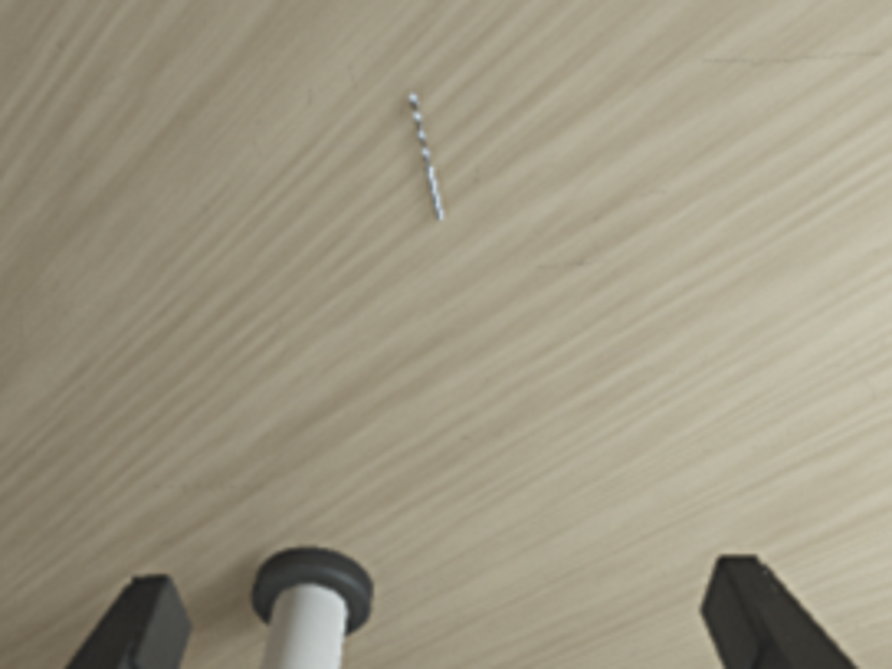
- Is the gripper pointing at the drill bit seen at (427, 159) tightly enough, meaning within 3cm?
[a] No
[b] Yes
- b
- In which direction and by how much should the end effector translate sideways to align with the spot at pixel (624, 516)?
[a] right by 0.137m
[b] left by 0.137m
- a
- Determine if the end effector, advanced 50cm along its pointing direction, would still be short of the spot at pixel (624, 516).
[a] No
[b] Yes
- a
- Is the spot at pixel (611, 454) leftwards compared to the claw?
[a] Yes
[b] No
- b
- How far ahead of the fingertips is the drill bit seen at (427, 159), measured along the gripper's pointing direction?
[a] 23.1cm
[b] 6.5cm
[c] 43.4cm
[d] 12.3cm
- a
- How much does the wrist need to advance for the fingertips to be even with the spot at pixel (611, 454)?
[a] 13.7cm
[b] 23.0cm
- b
